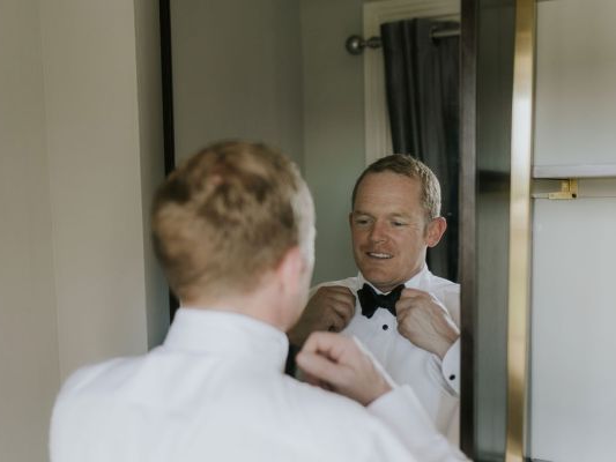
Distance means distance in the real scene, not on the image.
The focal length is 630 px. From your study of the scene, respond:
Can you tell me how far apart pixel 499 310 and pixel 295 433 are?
0.63 m

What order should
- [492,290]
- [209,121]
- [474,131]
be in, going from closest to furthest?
[474,131] < [492,290] < [209,121]

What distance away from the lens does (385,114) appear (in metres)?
1.17

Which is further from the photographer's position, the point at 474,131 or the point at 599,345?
the point at 599,345

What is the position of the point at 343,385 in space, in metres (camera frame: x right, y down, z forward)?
(0.05, 0.20, 0.80)

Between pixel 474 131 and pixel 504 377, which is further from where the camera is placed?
pixel 504 377

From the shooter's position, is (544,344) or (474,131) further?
(544,344)

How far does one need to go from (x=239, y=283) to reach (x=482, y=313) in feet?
1.67

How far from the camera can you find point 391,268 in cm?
113

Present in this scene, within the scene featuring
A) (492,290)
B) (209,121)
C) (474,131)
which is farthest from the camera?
(209,121)

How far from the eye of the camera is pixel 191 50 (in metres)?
1.31

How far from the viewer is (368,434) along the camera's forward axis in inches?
26.5

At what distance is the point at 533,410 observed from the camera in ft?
4.52

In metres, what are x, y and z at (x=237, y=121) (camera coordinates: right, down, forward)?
(-0.14, -0.22, 1.29)

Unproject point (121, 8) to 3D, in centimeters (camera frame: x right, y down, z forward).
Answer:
(-36, -43, 123)

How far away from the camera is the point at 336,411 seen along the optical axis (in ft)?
2.20

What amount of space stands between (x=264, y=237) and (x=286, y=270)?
6 cm

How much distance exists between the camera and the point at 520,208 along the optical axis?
1.21 metres

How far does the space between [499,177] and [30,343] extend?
0.98 meters

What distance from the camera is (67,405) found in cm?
74

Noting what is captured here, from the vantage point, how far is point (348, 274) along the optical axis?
46.1 inches

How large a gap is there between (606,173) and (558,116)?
0.19 metres

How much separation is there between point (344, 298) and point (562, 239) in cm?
50
